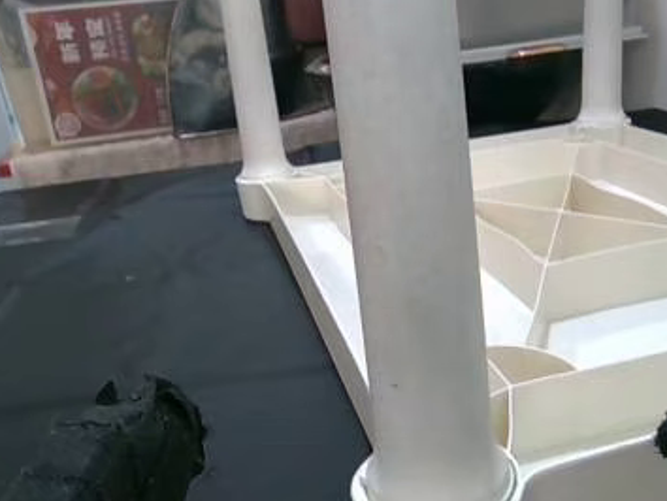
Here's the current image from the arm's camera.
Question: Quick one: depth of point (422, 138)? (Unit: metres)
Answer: 0.184 m.

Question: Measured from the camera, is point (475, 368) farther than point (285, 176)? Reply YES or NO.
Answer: NO.

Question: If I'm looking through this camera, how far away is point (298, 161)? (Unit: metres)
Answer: 0.764 m.

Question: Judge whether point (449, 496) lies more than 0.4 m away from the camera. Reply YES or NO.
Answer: NO.

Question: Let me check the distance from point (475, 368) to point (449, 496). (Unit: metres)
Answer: 0.037 m.

